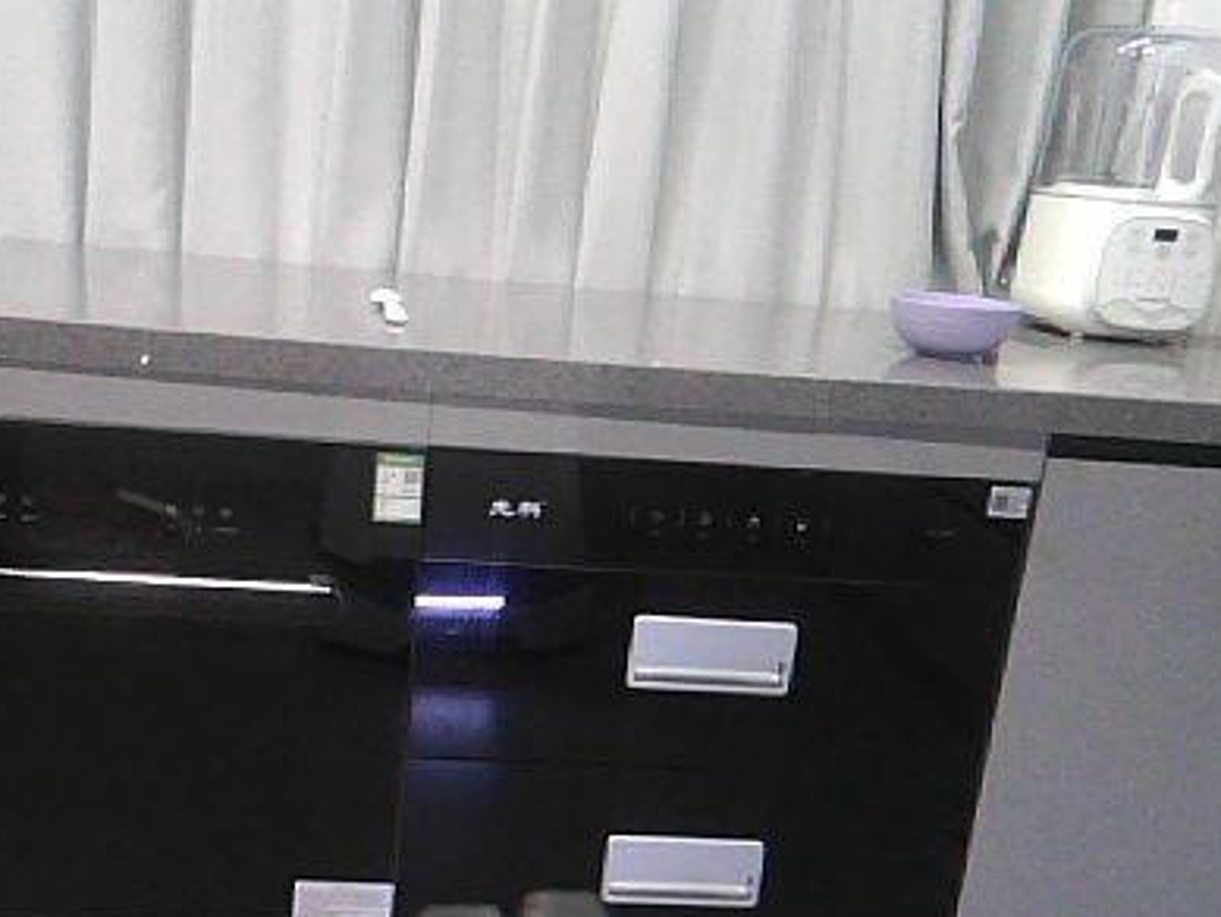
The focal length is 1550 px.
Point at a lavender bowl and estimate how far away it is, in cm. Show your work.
Location: (955, 318)
Edges: (894, 320), (1012, 333)
Size in pixels = √((1012 - 894)² + (333 - 320)²) = 119 px
True size ≈ 11.7 cm
Distance from the camera = focal length · true size / size in pixels = 1550 · 11.7 / 119 = 152.4 cm
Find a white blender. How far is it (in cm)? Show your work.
Location: (1125, 177)
Edges: (1038, 169), (1215, 194)
Size in pixels = √((1215 - 1038)² + (194 - 169)²) = 179 px
True size ≈ 23.0 cm
Distance from the camera = focal length · true size / size in pixels = 1550 · 23.0 / 179 = 199.2 cm
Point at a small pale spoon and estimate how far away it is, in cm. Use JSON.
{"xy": [384, 306], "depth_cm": 157.2}
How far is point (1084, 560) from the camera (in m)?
1.507
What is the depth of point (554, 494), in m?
1.442
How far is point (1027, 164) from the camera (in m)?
2.015
